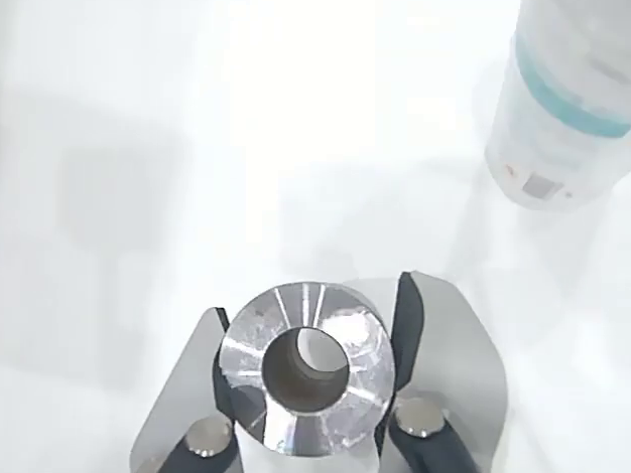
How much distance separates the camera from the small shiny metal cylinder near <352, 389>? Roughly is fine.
About 0.10m
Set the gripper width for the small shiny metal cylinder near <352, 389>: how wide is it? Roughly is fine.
About 0.04m
